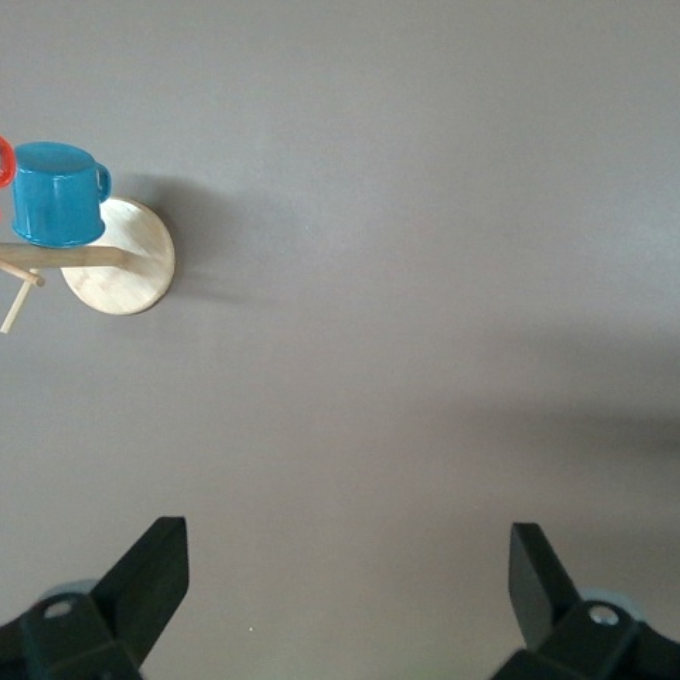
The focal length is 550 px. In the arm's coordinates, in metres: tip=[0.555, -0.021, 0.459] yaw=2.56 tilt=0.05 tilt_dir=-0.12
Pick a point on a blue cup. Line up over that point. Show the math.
Blue cup: at (60, 187)
Where the gripper would land: (394, 355)
Offset right in the image: about -0.272 m
Offset up in the image: about 0.167 m
Image right, in the arm's axes = (cos(yaw), sin(yaw)) = (cos(2.56), sin(2.56)) = (-0.836, 0.549)
Image up, in the arm's axes = (-sin(yaw), cos(yaw)) = (-0.549, -0.836)
Move = offset right * image right + offset up * image up = -0.272 * (-0.836, 0.549) + 0.167 * (-0.549, -0.836) = (0.136, -0.289) m
New position = tip + move = (0.555, -0.021) + (0.136, -0.289) = (0.691, -0.310) m
Distance to move = sqrt(0.136^2 + (-0.289)^2) = 0.319 m
Lined up already (within 0.02 m)? 0.319 >= 0.02, so no
